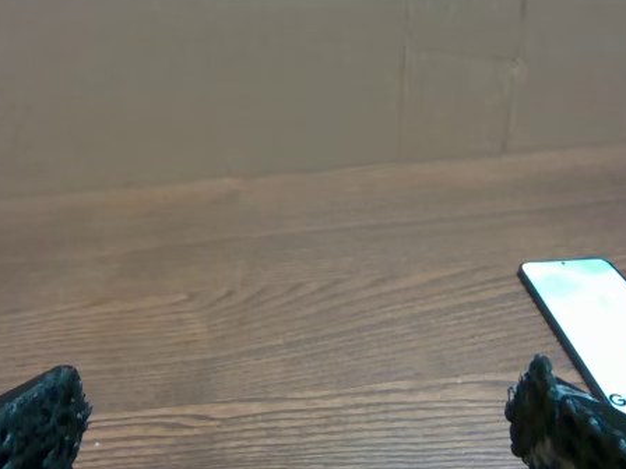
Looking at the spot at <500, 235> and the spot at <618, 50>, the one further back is the spot at <618, 50>.
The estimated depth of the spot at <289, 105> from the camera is 58.5 centimeters.
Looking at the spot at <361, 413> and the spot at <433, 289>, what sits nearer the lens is the spot at <361, 413>.
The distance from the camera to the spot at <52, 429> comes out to 8.4 centimeters.
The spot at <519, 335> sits 33.3 centimeters from the camera.
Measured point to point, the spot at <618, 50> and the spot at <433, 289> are 44.8 centimeters apart.
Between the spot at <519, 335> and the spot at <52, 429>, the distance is 32.2 centimeters.
